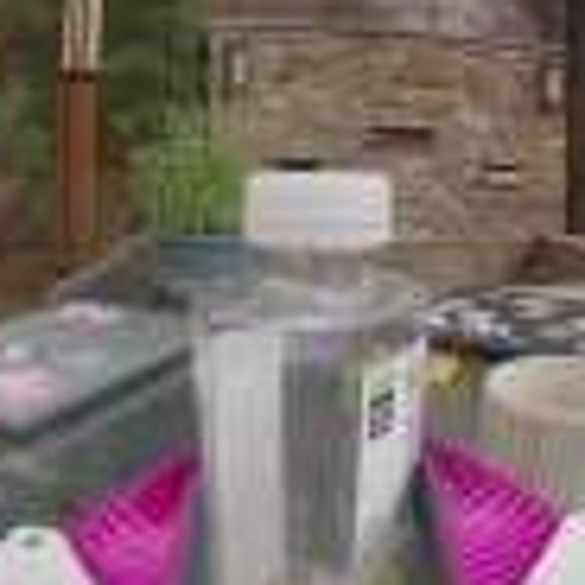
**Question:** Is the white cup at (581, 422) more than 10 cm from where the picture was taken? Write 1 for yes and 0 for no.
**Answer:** 1

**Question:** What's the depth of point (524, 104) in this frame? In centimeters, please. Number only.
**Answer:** 347.4

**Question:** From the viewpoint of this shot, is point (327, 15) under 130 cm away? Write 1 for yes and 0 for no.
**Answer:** 0

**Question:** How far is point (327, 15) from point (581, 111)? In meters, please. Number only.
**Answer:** 1.930

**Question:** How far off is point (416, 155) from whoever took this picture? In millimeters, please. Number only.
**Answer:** 3488

